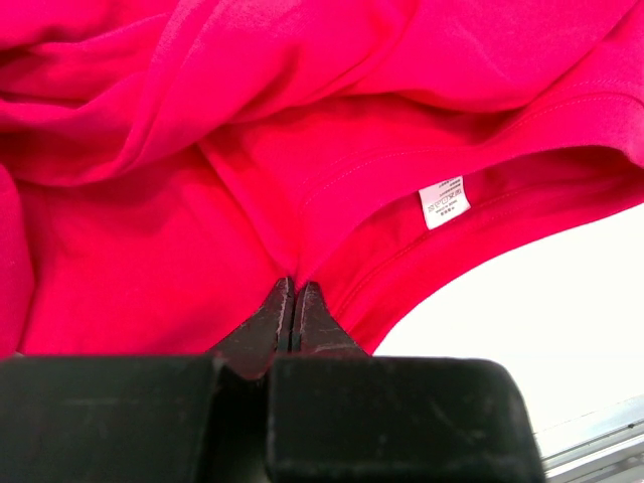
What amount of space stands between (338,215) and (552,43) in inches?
4.28

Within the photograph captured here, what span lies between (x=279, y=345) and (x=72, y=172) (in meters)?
0.121

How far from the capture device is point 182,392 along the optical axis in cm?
3.4

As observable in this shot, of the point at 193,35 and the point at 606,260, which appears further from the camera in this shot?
the point at 606,260

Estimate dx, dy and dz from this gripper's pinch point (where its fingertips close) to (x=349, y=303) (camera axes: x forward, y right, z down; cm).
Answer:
(2.7, 2.1, 0.9)

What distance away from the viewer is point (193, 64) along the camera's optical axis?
0.131m

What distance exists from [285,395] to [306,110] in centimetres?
14.6

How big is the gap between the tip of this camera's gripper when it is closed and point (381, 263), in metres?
0.049

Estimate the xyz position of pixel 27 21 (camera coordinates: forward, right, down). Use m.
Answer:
(0.133, -0.097, -0.076)

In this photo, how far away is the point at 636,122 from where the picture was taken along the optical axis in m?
0.146

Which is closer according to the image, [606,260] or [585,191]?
[585,191]

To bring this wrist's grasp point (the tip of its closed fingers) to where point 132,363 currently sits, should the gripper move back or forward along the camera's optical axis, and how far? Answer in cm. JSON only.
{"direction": "back", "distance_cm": 11.5}

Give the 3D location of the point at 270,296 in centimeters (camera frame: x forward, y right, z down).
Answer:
(12.3, -1.4, 1.6)

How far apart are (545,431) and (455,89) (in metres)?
0.186

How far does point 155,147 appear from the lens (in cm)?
14.2

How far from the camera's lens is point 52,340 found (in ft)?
0.548

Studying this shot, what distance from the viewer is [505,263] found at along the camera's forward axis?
20.8cm

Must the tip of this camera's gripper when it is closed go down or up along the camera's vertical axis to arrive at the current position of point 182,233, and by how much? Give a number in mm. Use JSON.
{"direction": "up", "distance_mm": 22}

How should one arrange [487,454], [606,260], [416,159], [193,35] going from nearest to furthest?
[487,454] < [193,35] < [416,159] < [606,260]

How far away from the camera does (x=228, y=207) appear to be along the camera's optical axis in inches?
6.77

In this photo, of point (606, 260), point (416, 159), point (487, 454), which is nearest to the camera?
point (487, 454)

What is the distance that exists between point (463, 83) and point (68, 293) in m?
0.184

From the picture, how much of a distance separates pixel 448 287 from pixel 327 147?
9.8cm

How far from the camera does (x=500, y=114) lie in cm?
16.7

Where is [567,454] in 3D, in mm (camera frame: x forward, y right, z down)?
(213, 138, 114)

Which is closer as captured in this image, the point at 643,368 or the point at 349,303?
the point at 349,303

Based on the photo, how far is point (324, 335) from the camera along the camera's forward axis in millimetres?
92
